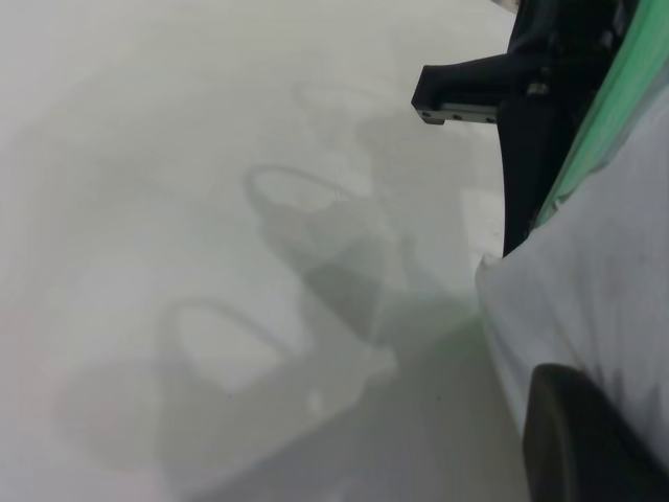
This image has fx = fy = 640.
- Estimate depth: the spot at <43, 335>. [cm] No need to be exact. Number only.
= 24
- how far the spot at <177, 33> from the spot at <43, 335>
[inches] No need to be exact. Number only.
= 10
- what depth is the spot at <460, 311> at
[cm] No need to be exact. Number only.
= 34
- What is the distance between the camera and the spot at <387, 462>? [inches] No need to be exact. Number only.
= 10
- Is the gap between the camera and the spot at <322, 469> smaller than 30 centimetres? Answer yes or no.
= yes
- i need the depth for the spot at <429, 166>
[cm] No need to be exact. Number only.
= 43
